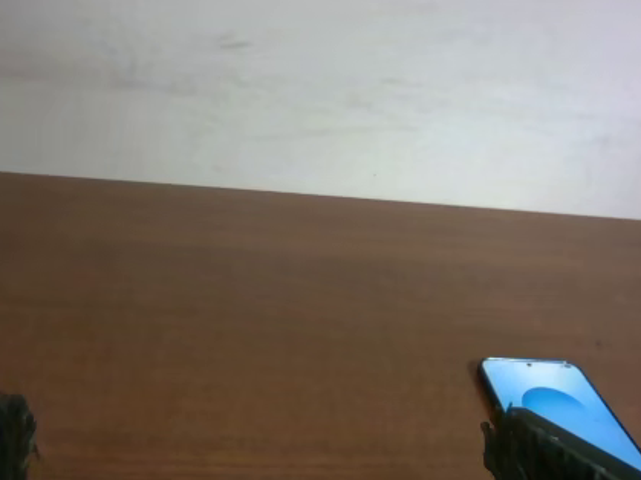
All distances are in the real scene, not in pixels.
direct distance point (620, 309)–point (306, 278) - 29.1cm.
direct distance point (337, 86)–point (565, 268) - 31.5cm.
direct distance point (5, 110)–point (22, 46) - 8.1cm.
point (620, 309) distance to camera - 48.5cm.
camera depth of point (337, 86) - 57.9cm.
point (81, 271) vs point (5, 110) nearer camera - Point (81, 271).
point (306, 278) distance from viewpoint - 46.3cm.
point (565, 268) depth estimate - 54.6cm.
